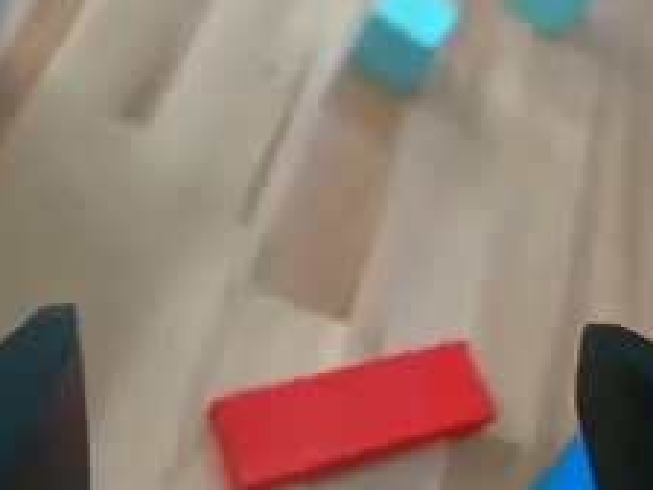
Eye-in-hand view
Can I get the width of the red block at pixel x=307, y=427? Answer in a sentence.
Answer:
The width of the red block at pixel x=307, y=427 is 2.8cm.
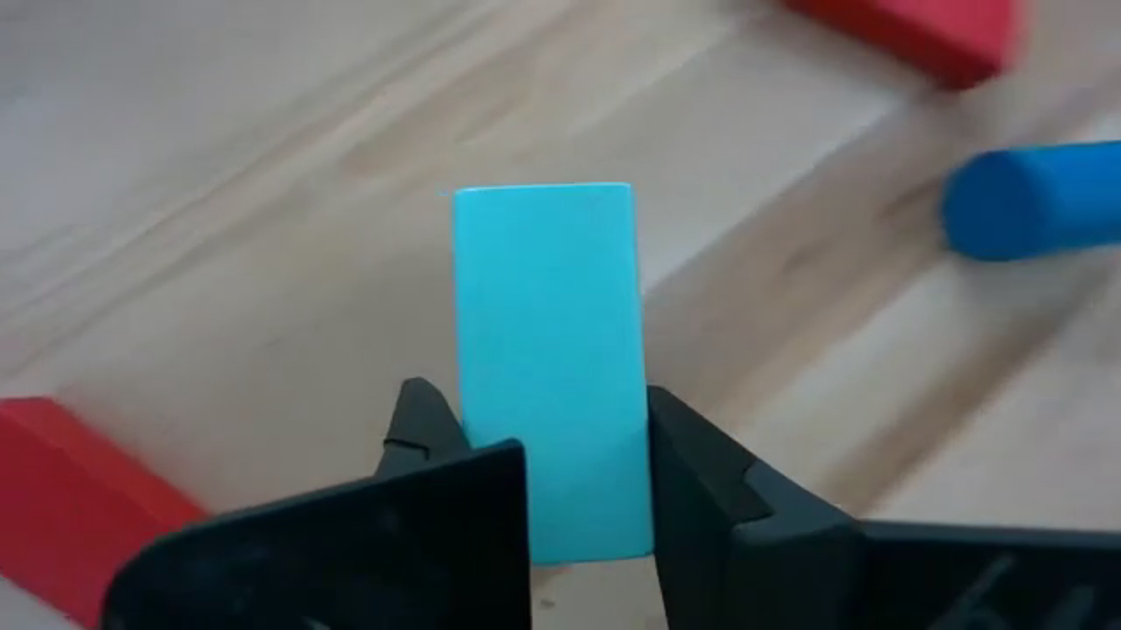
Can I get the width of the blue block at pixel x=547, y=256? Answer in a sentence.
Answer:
The width of the blue block at pixel x=547, y=256 is 2.9cm.
